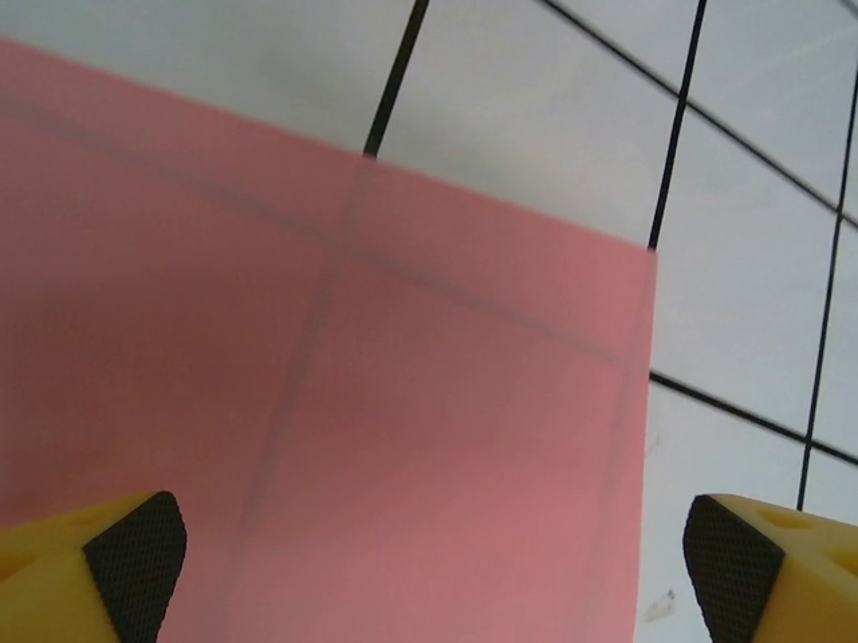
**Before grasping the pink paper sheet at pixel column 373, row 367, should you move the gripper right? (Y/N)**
N

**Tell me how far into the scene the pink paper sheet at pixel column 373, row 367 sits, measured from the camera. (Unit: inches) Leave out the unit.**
5.2

